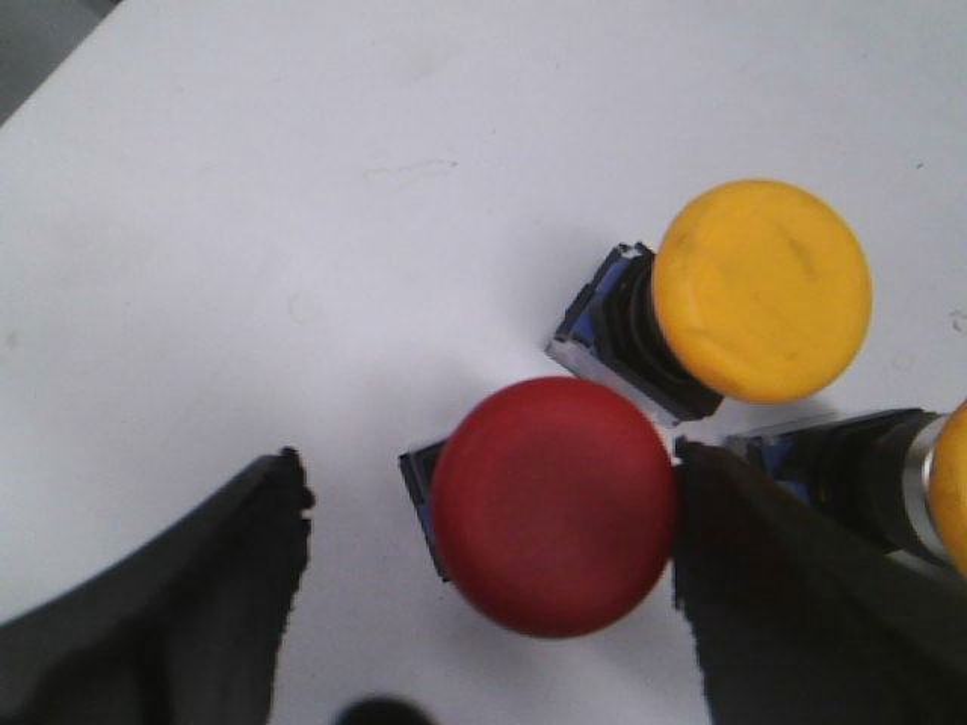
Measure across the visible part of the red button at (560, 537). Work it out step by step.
Physical size ≈ 3.8 cm
Endpoints: (507, 386), (594, 631)
Apparent size = sqrt((594 - 507)^2 + (631 - 386)^2) = 260 px
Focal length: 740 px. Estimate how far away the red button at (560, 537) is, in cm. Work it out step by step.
Depth = focal length * physical size / apparent size = 740 * 3.8 / 260 = 10.8 cm
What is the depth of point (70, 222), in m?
0.177
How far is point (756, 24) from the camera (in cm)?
21.9
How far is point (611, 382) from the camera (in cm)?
17.8
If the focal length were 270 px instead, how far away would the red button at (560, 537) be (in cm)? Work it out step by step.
Depth = focal length * physical size / apparent size = 270 * 3.8 / 260 = 3.9 cm
